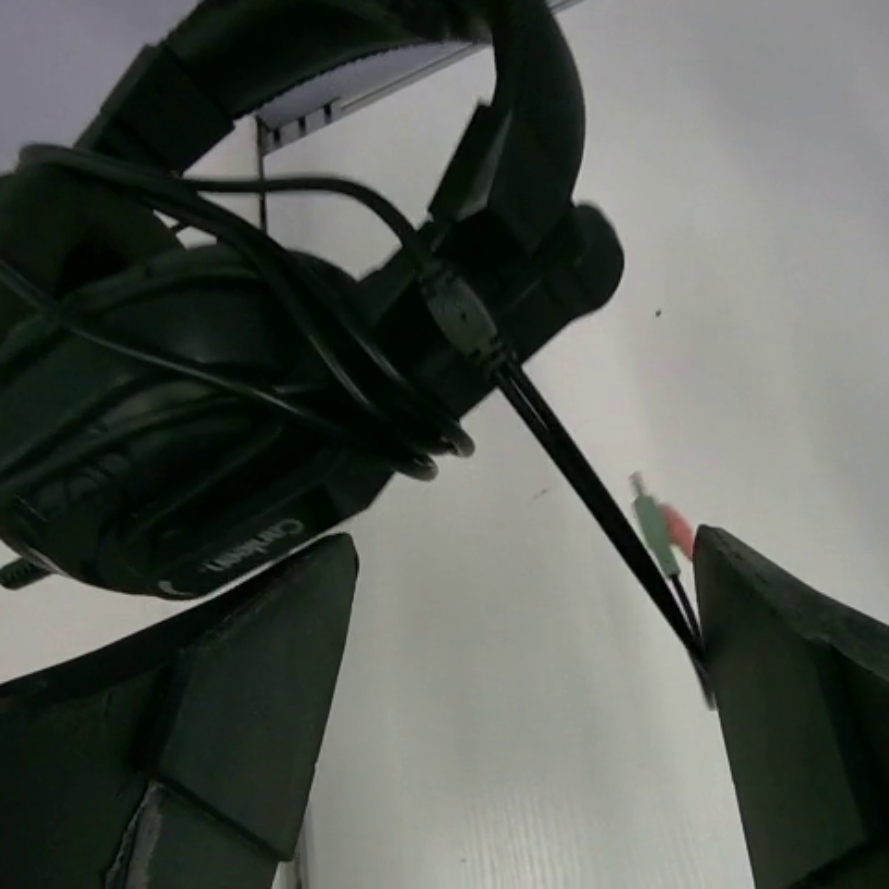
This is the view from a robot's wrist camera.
Input: Does the padded headband at 236,54 fall inside a 4 centimeters band around the gripper's pointing axis? (Note: this means at most that distance away.)
Answer in JSON.
Output: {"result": false}
Input: Which horizontal direction in the frame leads the padded headband at 236,54 to the earcup at 71,232? Answer in JSON.
Output: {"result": "left"}
Input: Is the headphones at 173,412 located right of the jaws in this frame? Answer in JSON.
Output: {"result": false}
Input: With the headphones at 173,412 as the fixed target, is the earcup at 71,232 moved down or up in the image? Answer in JSON.
Output: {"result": "down"}
Input: With the camera as the reference point, is the padded headband at 236,54 closer or farther than the headphones at 173,412? Answer in JSON.
Output: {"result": "farther"}
